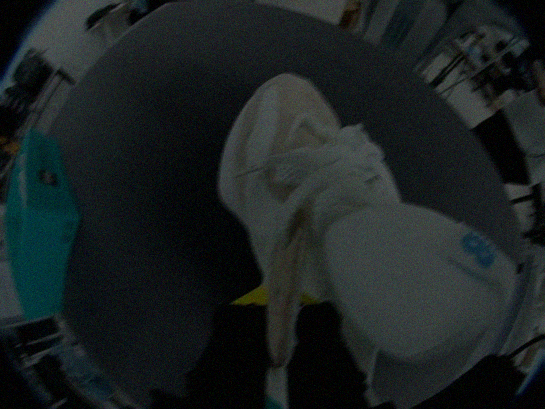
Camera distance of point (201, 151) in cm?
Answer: 24.1 centimetres
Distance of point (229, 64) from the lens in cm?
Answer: 26.8 centimetres
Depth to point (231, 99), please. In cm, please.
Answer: 25.3 centimetres
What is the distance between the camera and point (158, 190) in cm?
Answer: 23.4 centimetres
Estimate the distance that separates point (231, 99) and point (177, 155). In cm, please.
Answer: 11.2 centimetres
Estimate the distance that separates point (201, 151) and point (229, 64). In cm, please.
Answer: 17.7 centimetres
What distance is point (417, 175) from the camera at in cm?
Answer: 23.1 centimetres
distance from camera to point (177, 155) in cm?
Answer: 24.1 centimetres
